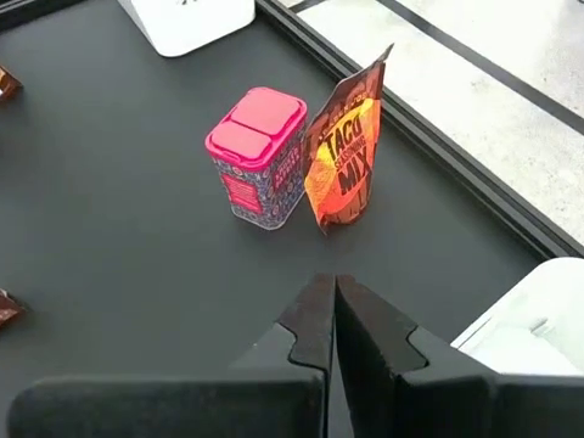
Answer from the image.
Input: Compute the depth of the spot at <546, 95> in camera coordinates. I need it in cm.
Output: roughly 149.4 cm
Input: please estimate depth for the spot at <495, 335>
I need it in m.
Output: roughly 0.233 m
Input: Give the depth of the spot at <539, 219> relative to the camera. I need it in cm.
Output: roughly 27.3 cm
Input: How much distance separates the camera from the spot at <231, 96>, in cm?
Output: roughly 40.0 cm
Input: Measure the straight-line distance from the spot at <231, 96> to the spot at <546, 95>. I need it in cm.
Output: roughly 155.4 cm
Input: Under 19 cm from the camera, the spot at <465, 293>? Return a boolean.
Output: false
